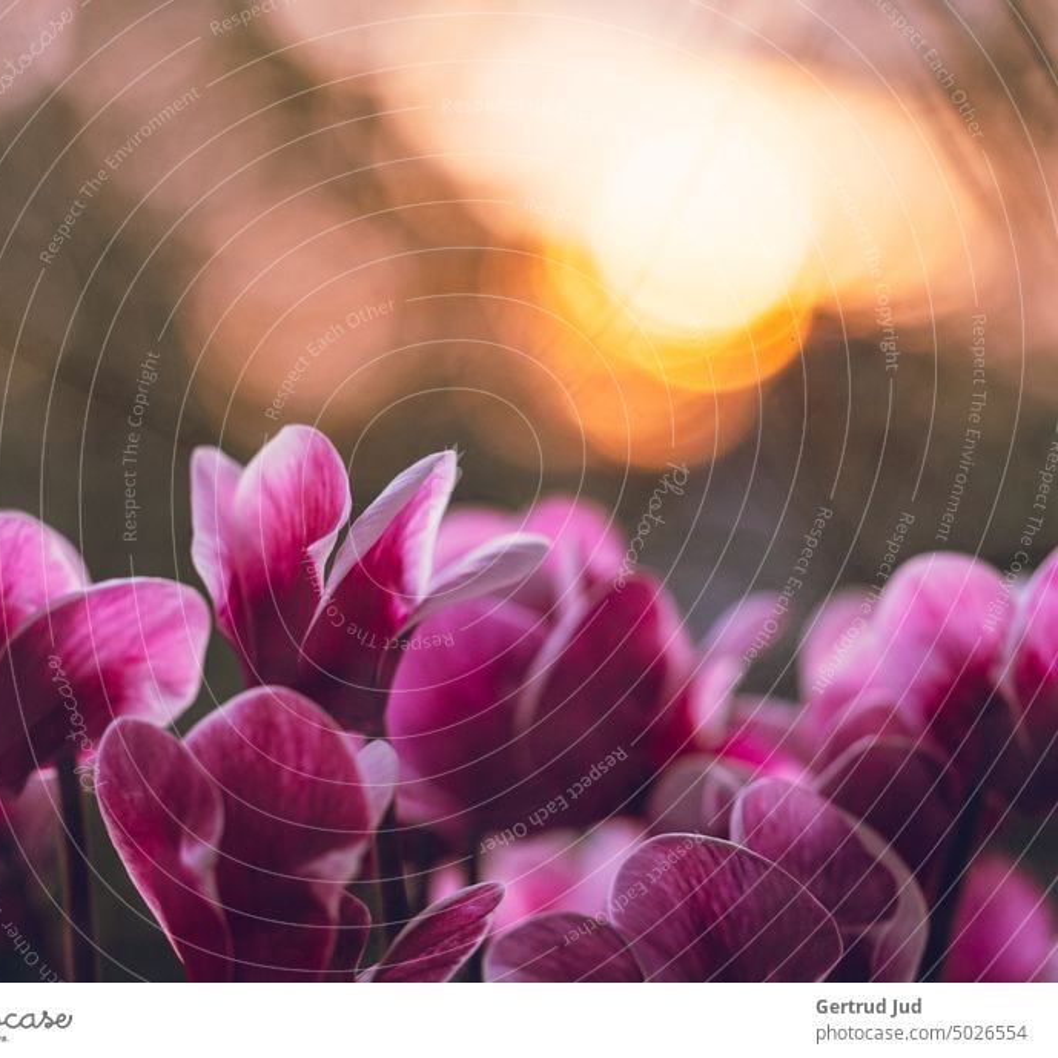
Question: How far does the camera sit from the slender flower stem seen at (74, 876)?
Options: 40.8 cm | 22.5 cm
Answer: 22.5 cm

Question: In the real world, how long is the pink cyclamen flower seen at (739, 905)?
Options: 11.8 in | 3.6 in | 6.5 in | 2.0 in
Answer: 2.0 in

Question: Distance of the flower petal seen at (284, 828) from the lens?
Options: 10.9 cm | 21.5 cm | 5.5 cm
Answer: 21.5 cm

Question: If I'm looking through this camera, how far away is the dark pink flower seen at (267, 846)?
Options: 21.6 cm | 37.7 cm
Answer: 21.6 cm

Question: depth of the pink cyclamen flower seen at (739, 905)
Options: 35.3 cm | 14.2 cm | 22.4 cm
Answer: 22.4 cm

